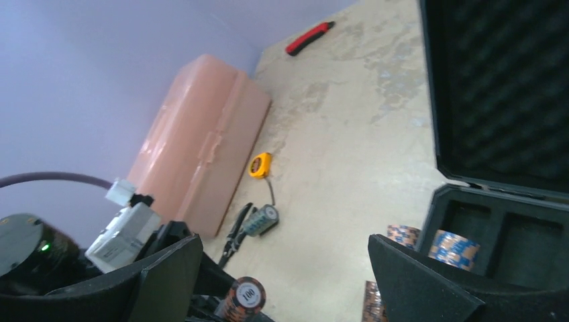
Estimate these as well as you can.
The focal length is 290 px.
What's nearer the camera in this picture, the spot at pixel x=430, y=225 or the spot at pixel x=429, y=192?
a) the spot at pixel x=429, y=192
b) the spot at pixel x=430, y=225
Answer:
b
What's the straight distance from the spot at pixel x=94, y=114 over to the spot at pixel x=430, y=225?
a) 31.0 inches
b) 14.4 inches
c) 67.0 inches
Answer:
a
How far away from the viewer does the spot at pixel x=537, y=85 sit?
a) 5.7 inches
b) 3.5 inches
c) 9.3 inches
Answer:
c
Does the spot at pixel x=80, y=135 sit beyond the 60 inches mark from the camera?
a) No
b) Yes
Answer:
a
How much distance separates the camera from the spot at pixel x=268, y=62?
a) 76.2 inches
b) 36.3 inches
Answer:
b
